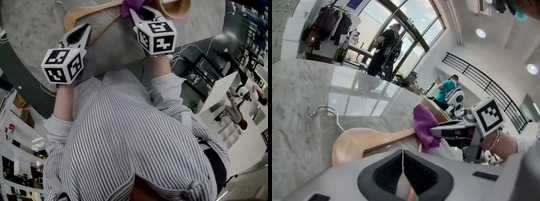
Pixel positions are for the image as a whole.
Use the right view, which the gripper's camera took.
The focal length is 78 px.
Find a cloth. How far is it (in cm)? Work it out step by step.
Position in the image: (423, 124)
Opposite edges: (423, 105), (429, 149)
Size in pixels = sqrt((429 - 423)^2 + (149 - 105)^2) = 44 px
True size: about 13.5 cm
Distance from the camera = focal length * true size / size in pixels = 78 * 13.5 / 44 = 23.9 cm
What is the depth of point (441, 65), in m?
4.33
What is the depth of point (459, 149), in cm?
41.2
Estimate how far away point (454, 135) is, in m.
0.17
